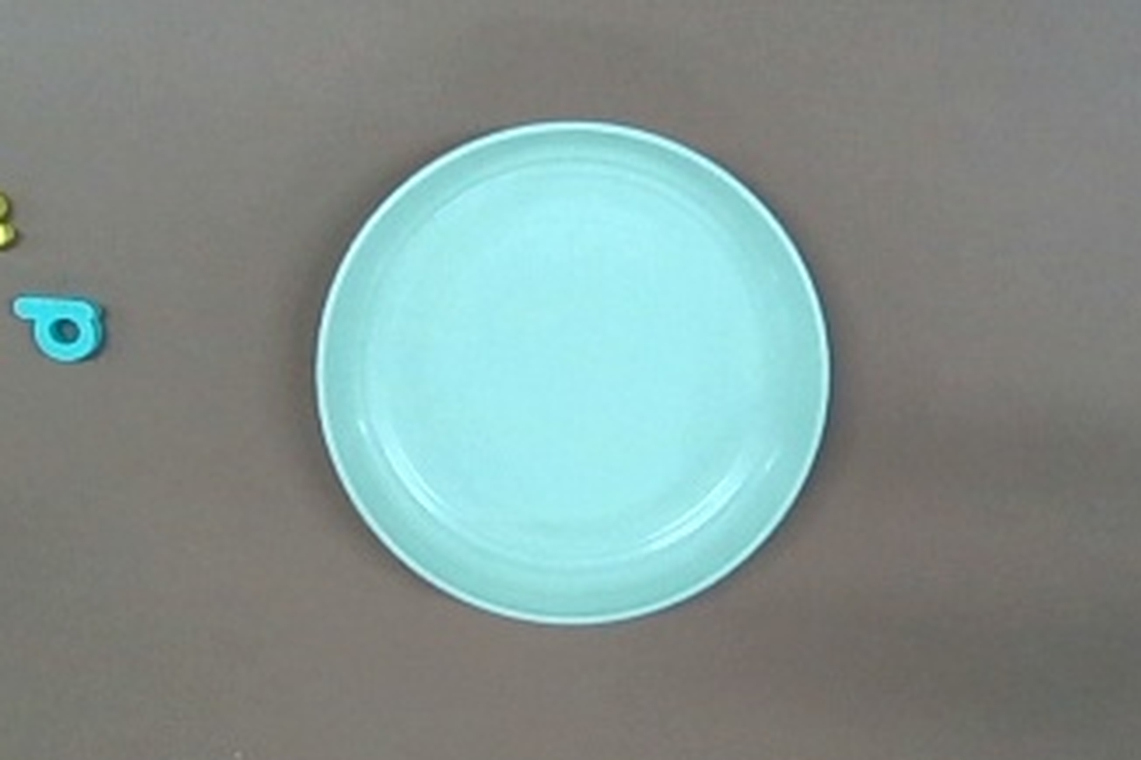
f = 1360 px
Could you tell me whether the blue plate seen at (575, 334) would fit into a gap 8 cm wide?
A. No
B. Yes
A
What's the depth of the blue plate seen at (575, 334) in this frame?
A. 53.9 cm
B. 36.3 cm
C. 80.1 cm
A
